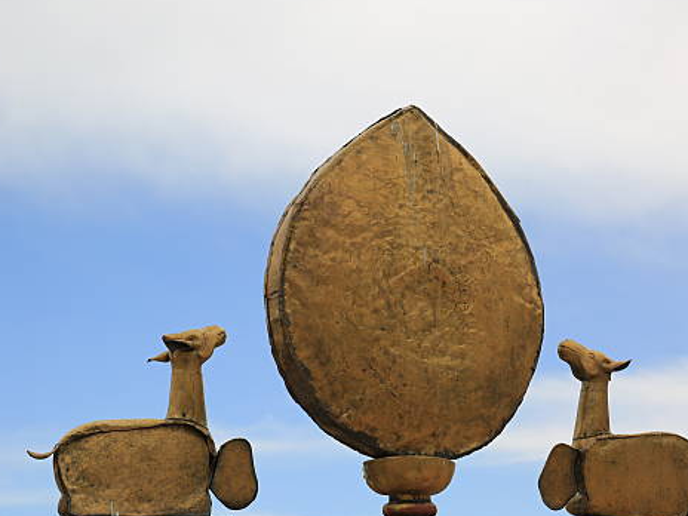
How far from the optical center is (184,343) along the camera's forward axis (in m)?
4.96

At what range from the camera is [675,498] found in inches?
217

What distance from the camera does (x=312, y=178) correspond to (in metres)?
5.00

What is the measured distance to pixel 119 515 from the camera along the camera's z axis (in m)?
4.70

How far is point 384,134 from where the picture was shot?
5.13 m

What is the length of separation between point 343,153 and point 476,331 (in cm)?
83

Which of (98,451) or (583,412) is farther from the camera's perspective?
(583,412)

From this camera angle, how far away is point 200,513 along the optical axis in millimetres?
4822

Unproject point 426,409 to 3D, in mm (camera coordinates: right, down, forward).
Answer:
(301, 556, 5002)

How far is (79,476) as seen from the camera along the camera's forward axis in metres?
4.69

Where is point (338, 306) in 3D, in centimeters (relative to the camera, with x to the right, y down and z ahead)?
(-2, 17, 487)

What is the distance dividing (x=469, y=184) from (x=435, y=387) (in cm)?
81

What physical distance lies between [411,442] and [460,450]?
220mm

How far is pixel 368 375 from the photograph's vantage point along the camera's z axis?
4904 millimetres

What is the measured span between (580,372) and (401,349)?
98 cm

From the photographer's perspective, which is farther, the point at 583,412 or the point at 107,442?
the point at 583,412

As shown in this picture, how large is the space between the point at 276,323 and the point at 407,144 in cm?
88

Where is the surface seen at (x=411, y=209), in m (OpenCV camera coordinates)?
(0.25, -0.18, 5.09)

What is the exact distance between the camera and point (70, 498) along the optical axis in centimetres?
469

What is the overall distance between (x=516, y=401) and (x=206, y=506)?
1268 millimetres
